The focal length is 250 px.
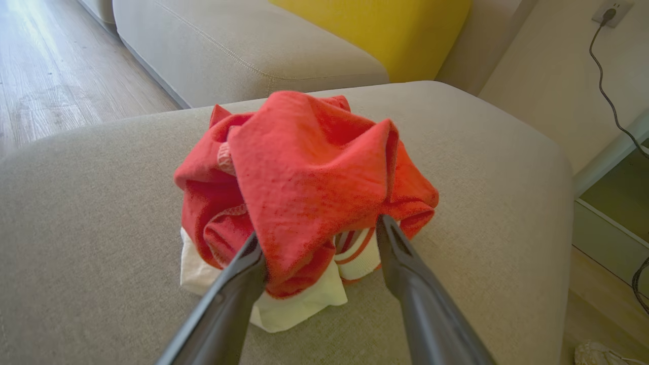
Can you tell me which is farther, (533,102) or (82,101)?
(533,102)

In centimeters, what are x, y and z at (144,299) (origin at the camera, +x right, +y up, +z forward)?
(-10.2, -6.7, 14.0)

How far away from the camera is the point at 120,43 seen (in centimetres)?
118.5

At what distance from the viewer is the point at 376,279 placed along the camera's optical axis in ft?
0.60

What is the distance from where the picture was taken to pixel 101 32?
1241mm

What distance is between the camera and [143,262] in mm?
153

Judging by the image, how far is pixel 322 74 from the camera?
54.5cm

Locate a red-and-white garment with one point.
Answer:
(304,173)

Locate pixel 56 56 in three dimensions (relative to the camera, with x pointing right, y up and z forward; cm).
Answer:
(-113.1, 53.3, 99.7)

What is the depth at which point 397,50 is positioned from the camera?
75.0 centimetres

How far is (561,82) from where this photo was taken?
88.2cm

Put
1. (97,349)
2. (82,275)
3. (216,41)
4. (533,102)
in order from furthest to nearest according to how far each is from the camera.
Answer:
1. (533,102)
2. (216,41)
3. (82,275)
4. (97,349)

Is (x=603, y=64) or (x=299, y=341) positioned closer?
(x=299, y=341)

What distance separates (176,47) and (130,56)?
672mm

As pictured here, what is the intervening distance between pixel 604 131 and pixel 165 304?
1273mm

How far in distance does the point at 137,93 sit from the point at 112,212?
1001 mm

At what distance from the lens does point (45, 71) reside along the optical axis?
90.5cm

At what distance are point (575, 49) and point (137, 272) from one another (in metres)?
1.30
